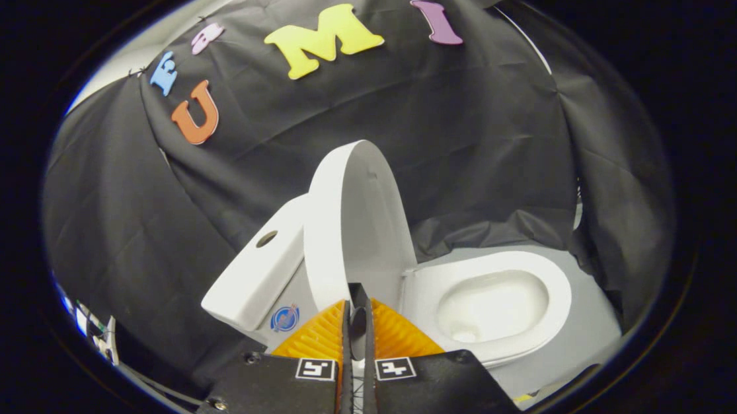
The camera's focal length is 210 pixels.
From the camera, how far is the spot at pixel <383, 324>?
~0.104 m
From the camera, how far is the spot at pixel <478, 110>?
~0.736 m
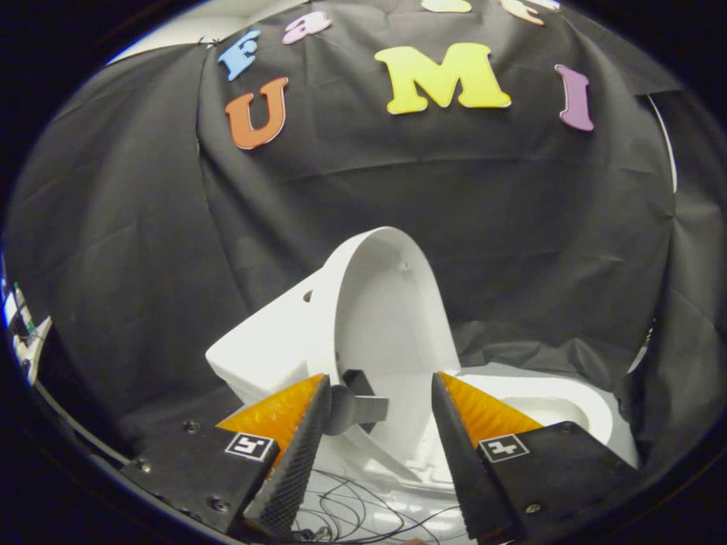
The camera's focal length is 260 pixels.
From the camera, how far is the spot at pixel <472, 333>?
~1.081 m
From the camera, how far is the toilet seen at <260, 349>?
~0.226 m
